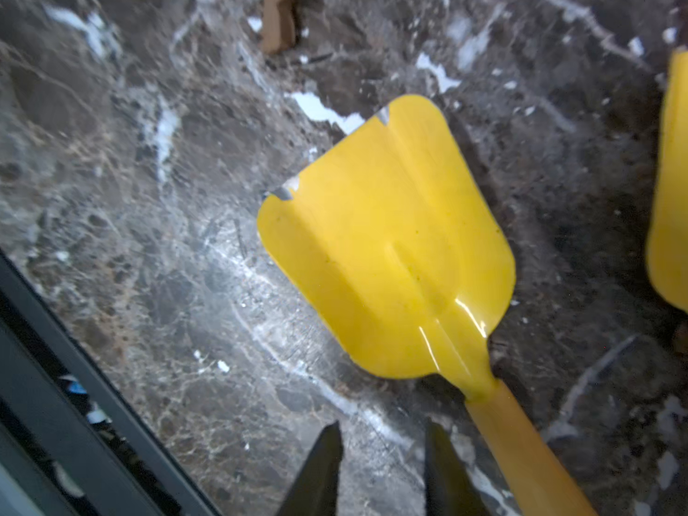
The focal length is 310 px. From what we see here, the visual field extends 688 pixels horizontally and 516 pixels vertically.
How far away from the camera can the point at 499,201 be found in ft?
0.388

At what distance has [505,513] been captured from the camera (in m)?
0.125

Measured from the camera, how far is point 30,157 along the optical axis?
0.143 meters

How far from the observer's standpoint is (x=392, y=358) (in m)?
0.115

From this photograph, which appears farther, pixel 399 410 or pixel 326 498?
pixel 399 410

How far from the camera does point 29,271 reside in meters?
0.146

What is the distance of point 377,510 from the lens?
5.19 inches

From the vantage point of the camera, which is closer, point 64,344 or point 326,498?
point 326,498

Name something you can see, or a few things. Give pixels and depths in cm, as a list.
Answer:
- clean yellow flat-bladed trowel (387, 243): 10.7 cm

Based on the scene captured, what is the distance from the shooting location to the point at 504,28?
0.115m

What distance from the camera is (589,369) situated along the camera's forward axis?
4.62 inches

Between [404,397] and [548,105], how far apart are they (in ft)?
0.405

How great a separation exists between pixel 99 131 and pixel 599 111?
199 mm

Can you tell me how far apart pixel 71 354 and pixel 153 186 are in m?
0.076

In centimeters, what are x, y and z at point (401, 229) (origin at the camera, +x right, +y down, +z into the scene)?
(2.0, -0.9, 10.6)

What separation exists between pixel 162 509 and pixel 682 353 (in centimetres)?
22.7

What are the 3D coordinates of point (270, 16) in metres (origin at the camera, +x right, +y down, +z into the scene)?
(-0.027, -0.085, 0.122)

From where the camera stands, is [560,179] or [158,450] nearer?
[560,179]
